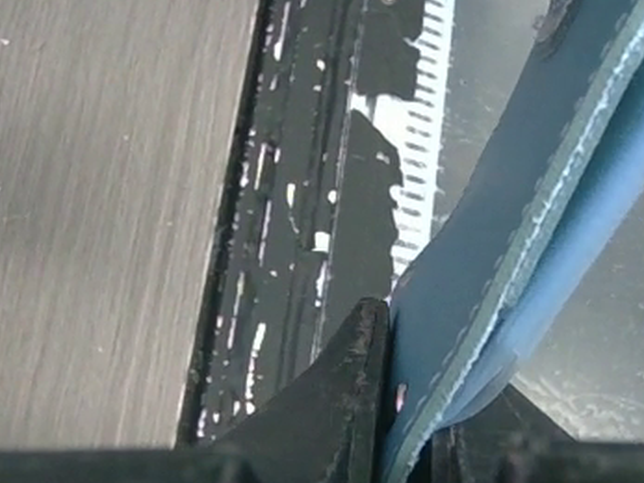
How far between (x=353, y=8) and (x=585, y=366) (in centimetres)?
29.3

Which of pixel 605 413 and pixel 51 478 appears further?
pixel 605 413

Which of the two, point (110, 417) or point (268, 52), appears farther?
point (268, 52)

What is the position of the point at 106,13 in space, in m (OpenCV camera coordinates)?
(-0.120, -0.129, 0.465)

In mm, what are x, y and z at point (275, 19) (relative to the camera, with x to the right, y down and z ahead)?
(-28, -139, 505)

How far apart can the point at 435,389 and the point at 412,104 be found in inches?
18.17

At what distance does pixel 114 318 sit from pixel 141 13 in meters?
0.175

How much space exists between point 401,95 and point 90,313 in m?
0.237

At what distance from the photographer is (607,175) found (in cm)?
8.0

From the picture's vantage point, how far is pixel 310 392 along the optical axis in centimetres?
10.1

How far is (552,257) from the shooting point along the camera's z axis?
0.083 metres

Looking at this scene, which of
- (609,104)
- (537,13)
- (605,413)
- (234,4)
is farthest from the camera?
(537,13)

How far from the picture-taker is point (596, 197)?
8.1cm

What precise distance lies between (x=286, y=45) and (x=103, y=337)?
8.17 inches

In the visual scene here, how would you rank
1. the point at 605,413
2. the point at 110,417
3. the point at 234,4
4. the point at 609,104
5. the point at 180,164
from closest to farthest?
the point at 609,104, the point at 110,417, the point at 180,164, the point at 234,4, the point at 605,413

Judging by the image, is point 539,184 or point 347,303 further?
point 347,303

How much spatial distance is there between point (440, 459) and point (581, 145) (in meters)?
0.036

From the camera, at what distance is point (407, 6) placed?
54.2cm

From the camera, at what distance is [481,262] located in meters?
0.089

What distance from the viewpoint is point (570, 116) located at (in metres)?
0.083

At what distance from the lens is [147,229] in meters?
0.453

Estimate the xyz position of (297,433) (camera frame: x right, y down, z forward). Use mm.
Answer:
(-2, 20, 87)

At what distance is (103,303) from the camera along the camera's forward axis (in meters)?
0.437
